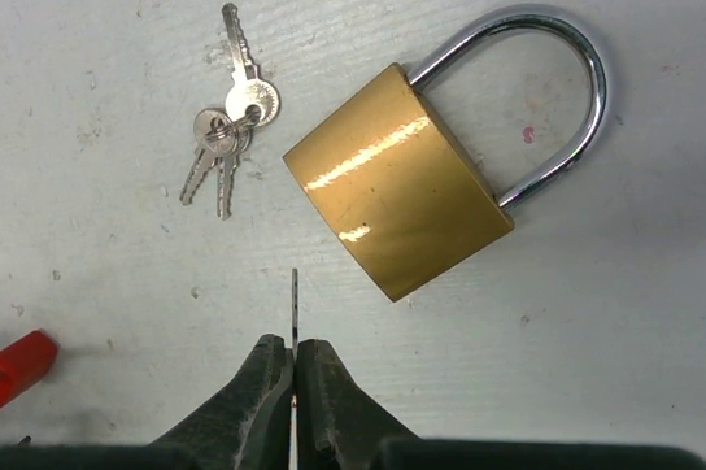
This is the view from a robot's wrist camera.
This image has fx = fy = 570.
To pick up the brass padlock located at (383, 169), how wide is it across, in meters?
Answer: It's about 0.055 meters across.
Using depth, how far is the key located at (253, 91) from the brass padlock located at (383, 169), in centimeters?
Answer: About 5.9 centimeters.
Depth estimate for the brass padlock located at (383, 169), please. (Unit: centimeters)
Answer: 18.5 centimeters, roughly.
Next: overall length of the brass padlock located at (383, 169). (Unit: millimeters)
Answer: Approximately 96 millimeters.
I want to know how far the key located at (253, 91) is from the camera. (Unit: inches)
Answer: That's 8.1 inches.
